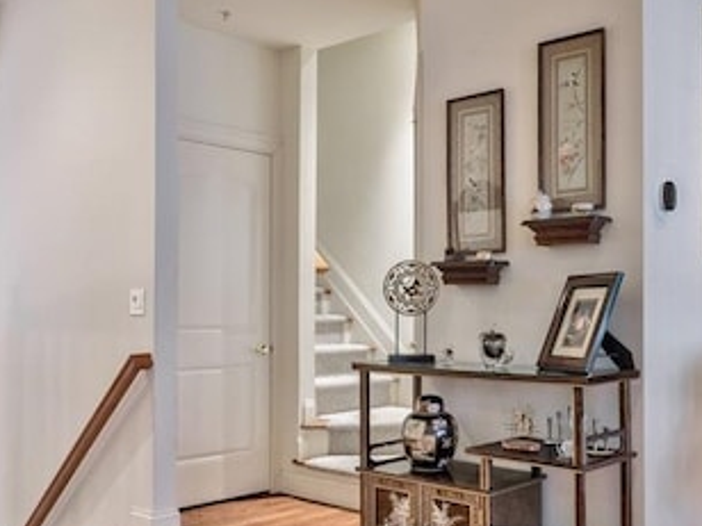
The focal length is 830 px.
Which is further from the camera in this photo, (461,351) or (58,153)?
(58,153)

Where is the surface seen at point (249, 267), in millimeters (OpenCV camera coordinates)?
(-600, 29, 4964)

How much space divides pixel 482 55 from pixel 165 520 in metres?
2.57

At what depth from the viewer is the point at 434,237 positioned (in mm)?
3246

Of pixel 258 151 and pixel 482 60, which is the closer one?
pixel 482 60

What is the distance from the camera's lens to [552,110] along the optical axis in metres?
2.88

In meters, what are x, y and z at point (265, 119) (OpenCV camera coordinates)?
(-0.51, -0.87, 5.06)

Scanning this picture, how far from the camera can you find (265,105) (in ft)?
16.6

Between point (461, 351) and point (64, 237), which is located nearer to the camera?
point (461, 351)

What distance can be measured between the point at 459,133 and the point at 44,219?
271cm

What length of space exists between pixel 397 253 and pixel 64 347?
2271mm

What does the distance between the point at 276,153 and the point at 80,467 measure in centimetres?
212

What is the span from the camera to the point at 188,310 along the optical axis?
4.67 metres

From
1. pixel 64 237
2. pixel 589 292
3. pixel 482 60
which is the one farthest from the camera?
pixel 64 237

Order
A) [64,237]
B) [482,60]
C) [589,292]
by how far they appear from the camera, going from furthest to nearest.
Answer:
[64,237] → [482,60] → [589,292]

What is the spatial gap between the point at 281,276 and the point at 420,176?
1.92 meters

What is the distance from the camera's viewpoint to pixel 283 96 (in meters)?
5.10

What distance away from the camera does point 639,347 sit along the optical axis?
2649 mm

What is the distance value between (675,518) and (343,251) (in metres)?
3.54

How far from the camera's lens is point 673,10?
2.85 m

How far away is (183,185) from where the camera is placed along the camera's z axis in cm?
469

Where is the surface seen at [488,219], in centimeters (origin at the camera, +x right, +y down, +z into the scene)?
(52, -16, 306)

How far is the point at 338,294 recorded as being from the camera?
5.91m
